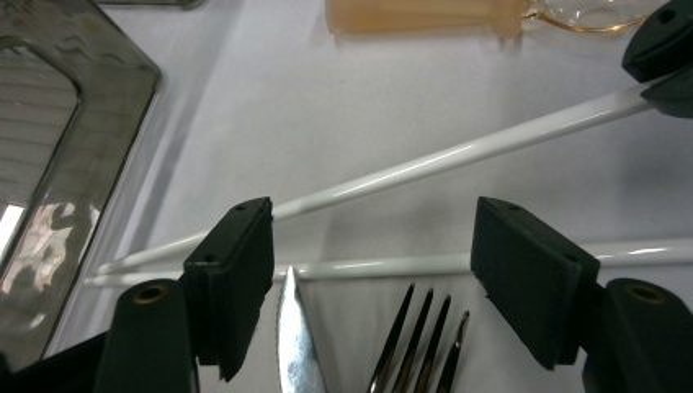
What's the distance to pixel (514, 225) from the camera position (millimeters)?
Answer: Roughly 77 millimeters.
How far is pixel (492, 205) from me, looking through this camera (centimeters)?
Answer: Roughly 8.6 centimeters.
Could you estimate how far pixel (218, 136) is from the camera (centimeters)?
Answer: Roughly 15.7 centimeters.
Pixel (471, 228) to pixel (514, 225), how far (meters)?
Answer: Roughly 0.049 meters.
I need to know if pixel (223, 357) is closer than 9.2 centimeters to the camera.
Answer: Yes.
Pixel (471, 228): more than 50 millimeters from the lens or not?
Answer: Yes.
